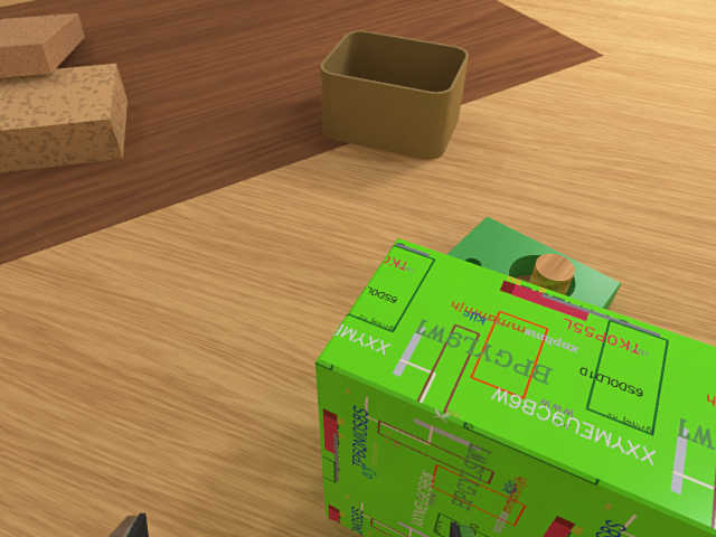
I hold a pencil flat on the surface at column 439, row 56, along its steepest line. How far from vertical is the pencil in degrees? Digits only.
0

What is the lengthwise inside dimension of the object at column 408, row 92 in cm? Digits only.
7.7

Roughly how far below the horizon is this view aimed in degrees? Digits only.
46

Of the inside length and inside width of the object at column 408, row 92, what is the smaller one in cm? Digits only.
5.8

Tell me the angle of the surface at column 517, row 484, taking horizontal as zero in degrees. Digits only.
90

